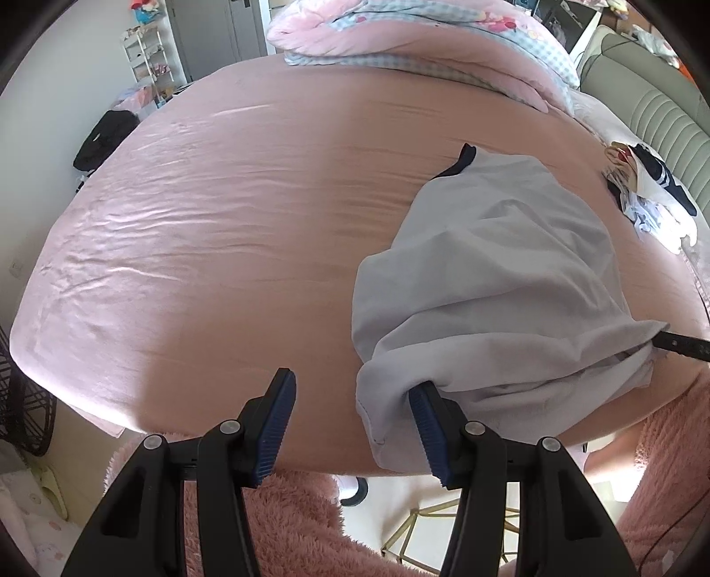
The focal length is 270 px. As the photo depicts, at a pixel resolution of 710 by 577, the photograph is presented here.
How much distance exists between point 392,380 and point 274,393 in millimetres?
51

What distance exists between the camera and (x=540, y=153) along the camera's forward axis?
13.03 inches

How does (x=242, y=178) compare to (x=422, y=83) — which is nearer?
(x=242, y=178)

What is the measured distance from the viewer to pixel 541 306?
0.13 meters

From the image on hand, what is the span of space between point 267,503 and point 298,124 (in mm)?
461

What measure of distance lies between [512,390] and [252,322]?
18.2 cm

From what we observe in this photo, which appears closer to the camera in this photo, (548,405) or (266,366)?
(548,405)

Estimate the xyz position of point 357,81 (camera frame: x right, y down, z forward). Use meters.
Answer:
(0.014, -0.501, 0.466)

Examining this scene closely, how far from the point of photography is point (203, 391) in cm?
17.4

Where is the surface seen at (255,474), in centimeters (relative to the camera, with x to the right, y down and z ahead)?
(-2.7, 4.8, 6.3)

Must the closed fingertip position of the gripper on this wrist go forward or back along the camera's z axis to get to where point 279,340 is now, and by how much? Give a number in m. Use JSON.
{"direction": "forward", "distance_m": 0.062}

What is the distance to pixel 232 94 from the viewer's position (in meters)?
0.48

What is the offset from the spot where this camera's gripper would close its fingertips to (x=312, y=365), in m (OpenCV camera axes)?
(-0.027, 0.006, 0.053)

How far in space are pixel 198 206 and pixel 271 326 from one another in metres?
0.19

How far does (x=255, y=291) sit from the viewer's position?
0.697ft

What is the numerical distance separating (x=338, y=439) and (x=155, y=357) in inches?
6.48

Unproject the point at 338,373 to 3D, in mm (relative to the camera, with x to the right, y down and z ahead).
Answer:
(-9, 46, 180)

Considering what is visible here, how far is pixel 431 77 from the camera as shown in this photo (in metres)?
0.51

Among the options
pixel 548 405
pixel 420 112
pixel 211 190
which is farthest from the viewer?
pixel 420 112

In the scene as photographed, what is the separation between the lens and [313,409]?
0.556ft

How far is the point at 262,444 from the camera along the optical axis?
7.3 cm

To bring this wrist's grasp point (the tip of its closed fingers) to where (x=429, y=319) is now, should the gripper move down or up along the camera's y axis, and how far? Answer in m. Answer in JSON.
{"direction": "up", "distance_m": 0.027}

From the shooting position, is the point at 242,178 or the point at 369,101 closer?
the point at 242,178

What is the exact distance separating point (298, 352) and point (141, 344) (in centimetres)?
15.2

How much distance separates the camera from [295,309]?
204 mm

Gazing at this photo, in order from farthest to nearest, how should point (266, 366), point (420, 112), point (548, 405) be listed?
point (420, 112) → point (266, 366) → point (548, 405)

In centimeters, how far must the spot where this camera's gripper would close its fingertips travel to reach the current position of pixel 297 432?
6.7
